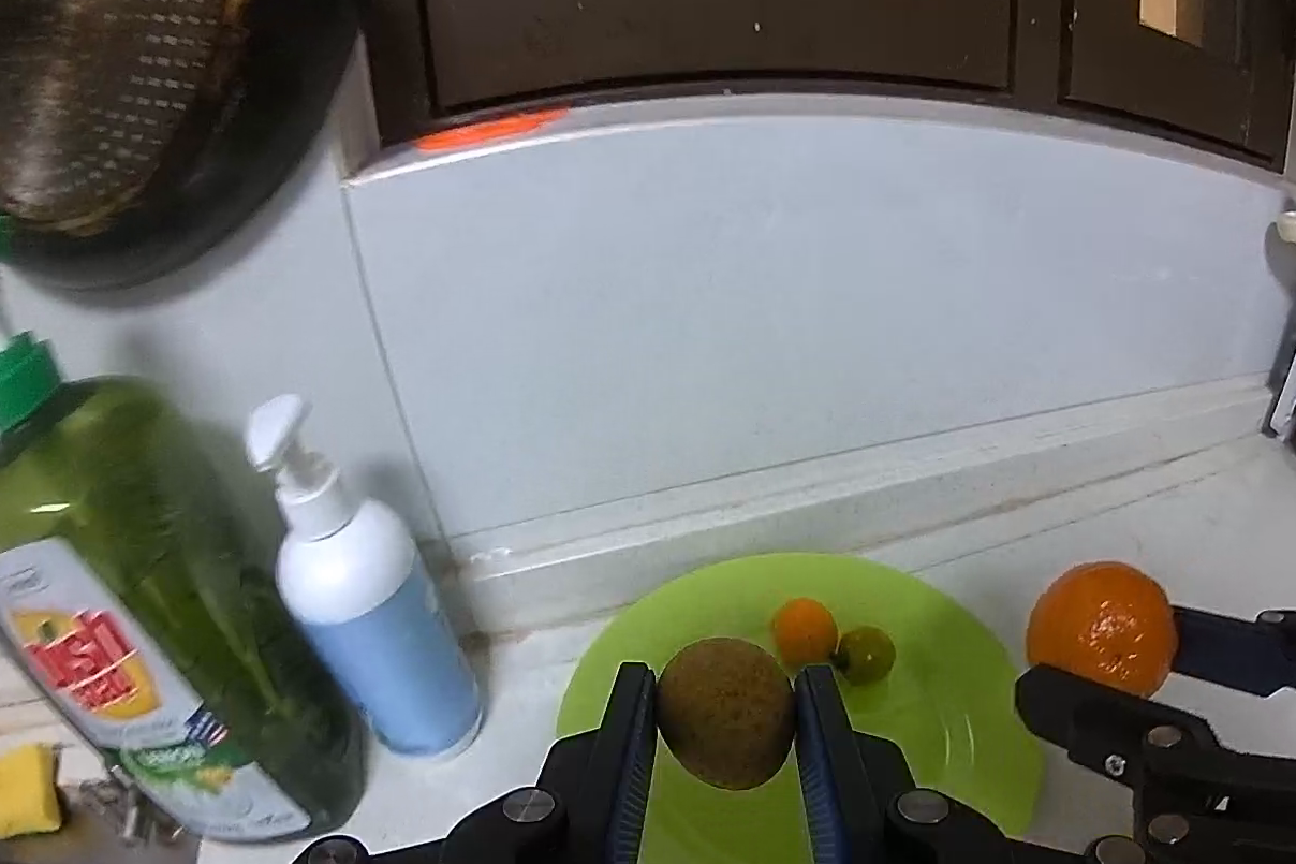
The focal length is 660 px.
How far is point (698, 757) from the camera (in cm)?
10.8
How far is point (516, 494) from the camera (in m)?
0.323
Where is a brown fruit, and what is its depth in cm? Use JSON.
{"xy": [729, 723], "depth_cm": 10.7}
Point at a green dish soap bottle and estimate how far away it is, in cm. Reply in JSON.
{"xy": [276, 758], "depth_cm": 21.3}
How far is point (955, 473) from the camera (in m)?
0.391
